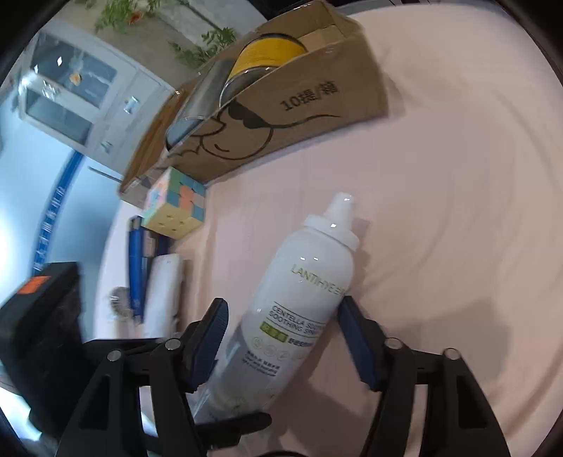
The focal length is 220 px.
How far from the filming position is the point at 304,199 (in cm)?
19.0

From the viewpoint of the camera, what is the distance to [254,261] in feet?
0.649

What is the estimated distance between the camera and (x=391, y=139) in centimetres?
15.9

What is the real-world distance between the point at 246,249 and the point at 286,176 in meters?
0.083

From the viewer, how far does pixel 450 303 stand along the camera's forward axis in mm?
100

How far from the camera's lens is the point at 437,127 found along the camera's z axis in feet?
0.439

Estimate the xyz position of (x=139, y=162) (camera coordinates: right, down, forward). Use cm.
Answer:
(-30.8, -17.7, 37.8)

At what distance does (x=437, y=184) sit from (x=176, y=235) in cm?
30.6

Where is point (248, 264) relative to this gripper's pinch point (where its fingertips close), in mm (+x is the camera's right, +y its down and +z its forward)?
(-30, -17, 72)

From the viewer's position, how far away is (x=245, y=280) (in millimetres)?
197

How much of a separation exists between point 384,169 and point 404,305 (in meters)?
0.107

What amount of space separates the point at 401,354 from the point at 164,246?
1.014ft

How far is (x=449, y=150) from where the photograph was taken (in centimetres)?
12.4

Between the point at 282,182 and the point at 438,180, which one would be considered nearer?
the point at 438,180

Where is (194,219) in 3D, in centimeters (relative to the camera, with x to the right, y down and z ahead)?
(-11.0, -3.1, 26.3)

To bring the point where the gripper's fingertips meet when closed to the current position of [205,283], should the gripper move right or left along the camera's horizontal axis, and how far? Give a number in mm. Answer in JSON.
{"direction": "left", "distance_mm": 83}

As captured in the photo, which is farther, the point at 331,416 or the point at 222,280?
the point at 222,280

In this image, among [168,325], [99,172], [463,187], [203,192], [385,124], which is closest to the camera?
[463,187]

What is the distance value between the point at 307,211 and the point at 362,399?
15.3 cm

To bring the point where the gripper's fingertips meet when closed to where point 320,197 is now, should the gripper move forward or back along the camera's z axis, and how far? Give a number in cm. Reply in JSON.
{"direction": "forward", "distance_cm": 5.3}

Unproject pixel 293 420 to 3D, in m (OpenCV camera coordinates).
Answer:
(0.010, 0.134, 0.126)

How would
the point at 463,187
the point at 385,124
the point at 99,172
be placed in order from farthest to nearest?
the point at 99,172
the point at 385,124
the point at 463,187

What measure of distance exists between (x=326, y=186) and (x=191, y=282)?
0.184 metres

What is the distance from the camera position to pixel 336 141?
0.192 metres

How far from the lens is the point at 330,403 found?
0.118 meters

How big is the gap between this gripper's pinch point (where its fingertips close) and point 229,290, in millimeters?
89

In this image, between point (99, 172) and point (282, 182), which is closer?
point (282, 182)
